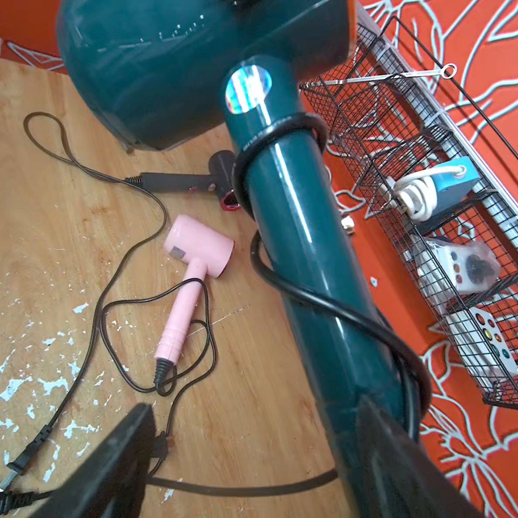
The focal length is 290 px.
lateral gap from the jaws to the handle located at <173, 335>: 4.9 inches to the left
the handle located at <173, 335> forward offset from the gripper tips along the tool axis: 10.6 inches
the pink hair dryer left/right of gripper: left
